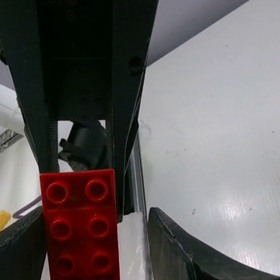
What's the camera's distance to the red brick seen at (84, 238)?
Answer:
The depth is 12.9 cm.
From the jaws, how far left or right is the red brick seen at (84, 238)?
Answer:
Roughly 0.5 cm to the left.
